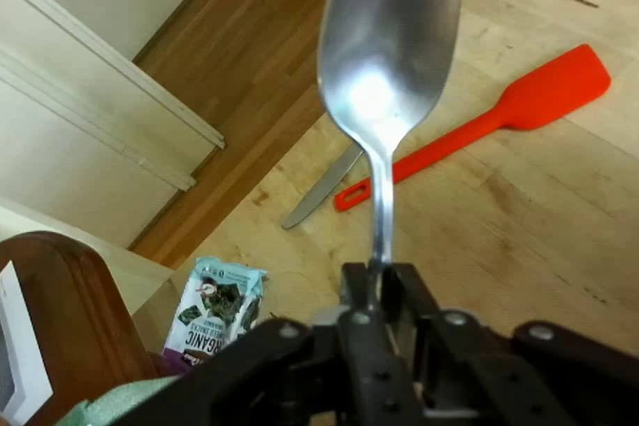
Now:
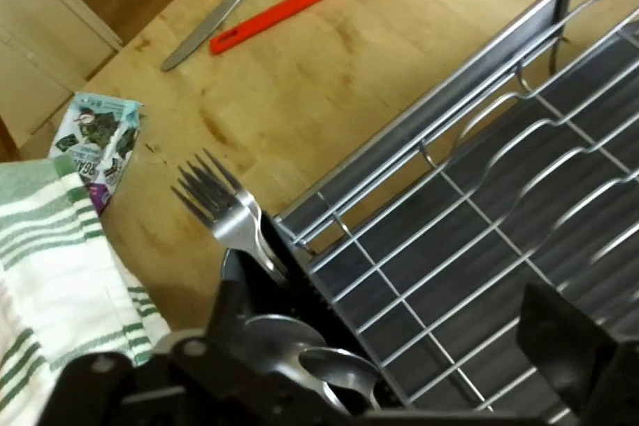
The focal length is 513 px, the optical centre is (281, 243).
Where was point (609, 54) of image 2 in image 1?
out of view
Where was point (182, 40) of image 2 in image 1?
[304, 195]
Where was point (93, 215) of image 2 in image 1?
out of view
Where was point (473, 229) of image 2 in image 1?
out of view
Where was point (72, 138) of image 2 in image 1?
[194, 309]
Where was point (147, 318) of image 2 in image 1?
out of view
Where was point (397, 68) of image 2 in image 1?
[573, 234]
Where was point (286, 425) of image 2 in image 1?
on the gripper
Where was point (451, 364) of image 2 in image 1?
out of view
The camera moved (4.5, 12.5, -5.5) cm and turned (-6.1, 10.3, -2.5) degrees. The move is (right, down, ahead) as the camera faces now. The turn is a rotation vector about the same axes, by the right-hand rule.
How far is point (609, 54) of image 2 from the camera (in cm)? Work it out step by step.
In image 1: out of view, so can't triangulate
Estimated depth ≈ 38.0 cm
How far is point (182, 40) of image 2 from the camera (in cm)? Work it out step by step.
In image 1: (304, 195)
Lens distortion: small
Without the rotation = (304, 195) rotated by (6.1, -10.3, 2.5) degrees = (214, 137)
Shift in y = 137 - 40 = 97 px
Pixels from centre = 137 - 243 = -106 px
Depth = (focal length * move down - pixels from centre * move ahead) / shift = (513 * 12.5 - (-106) * (-5.5)) / 97 = (6412.5 - 583) / 97 = 5829.5 / 97 = 60.1 cm
